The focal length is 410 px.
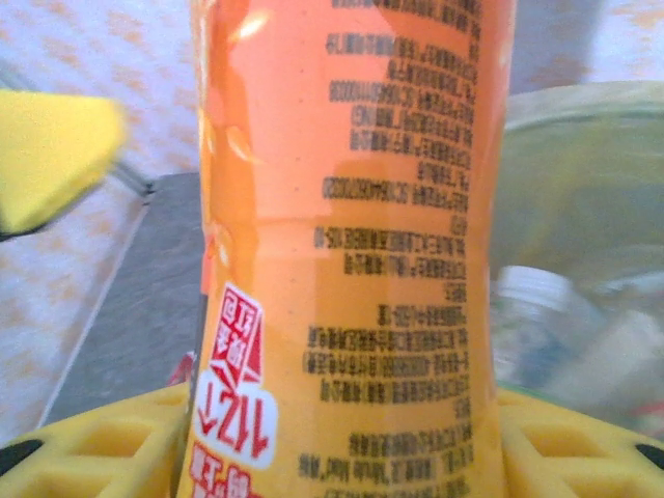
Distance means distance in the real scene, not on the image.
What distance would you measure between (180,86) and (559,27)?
1.612 ft

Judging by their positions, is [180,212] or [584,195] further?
[180,212]

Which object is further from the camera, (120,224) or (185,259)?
(120,224)

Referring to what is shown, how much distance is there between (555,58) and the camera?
0.424m

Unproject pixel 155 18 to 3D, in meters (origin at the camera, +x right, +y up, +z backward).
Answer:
(-0.223, 0.280, -0.494)

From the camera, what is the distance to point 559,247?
0.264m

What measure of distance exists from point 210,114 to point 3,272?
80.4 cm

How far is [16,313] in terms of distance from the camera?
2.229 feet

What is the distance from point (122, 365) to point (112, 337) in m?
0.065

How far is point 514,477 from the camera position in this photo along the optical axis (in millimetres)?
59

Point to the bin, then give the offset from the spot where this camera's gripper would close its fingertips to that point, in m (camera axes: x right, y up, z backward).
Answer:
(581, 176), offset (0.132, 0.072, -0.124)

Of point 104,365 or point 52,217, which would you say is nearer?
point 52,217

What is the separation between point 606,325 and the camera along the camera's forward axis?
8.18 inches

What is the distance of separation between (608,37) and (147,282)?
720mm

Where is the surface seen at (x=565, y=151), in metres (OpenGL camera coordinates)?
(0.118, 0.048, -0.207)

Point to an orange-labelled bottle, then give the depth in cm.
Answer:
[353,239], 5.2 cm

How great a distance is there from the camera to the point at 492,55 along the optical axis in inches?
2.48

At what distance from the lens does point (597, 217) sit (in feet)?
0.777

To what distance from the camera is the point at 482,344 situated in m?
0.062
